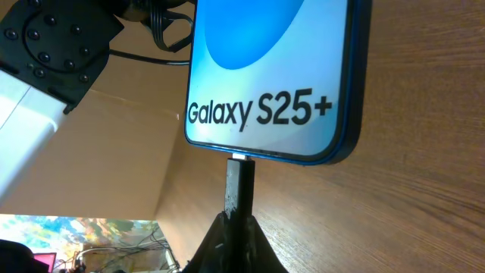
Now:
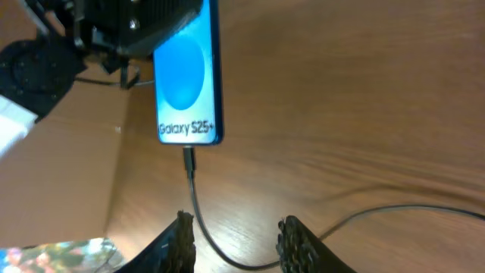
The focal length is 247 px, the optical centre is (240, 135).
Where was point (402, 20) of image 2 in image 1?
out of view
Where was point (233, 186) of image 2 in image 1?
[305, 210]
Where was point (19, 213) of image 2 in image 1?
[83, 187]
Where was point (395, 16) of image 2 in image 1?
out of view
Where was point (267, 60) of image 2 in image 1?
[372, 62]
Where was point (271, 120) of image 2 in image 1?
[370, 141]
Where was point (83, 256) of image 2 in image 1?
[133, 223]
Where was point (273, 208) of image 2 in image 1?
[359, 254]
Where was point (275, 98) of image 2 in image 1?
[379, 113]
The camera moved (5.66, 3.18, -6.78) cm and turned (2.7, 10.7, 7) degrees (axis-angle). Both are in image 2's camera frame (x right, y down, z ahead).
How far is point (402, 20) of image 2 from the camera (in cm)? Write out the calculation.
Same point in image 1: out of view, so can't triangulate
Depth ≈ 29.9 cm
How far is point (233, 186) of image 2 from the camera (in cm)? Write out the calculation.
Same point in image 1: (305, 210)
Lens distortion: small
With the camera's turn undone = (305, 210) rotated by (-2.7, -10.7, -7) degrees = (267, 215)
Shift in x = 267 − 233 = 34 px
Pixels from centre = 267 − 240 = 27 px
Depth = (focal length × move right − pixels from centre × move ahead) / shift = (247 × 5.66 − 27 × (-6.78)) / 34 = (1398.02 − (-183.06)) / 34 = 1581.08 / 34 = 46.5 cm
